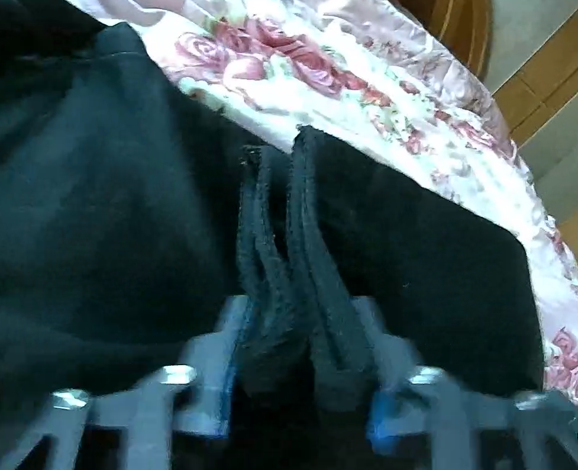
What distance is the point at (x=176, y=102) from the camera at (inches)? approximately 6.4 in
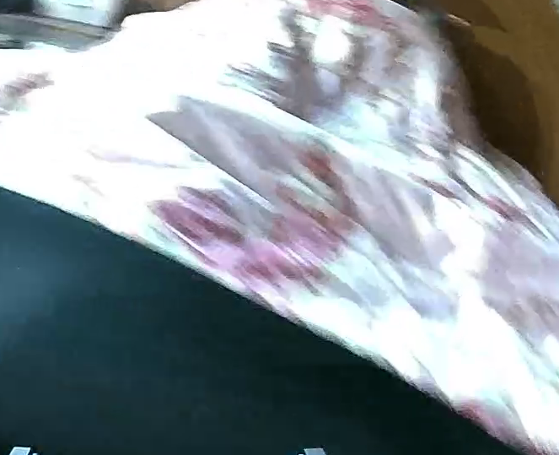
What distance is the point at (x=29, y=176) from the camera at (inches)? approximately 12.5 in
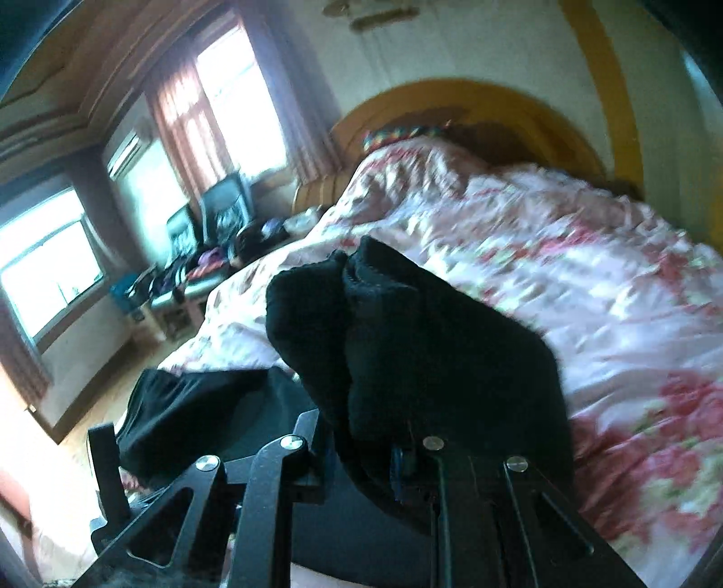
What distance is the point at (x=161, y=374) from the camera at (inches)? approximately 16.0 in
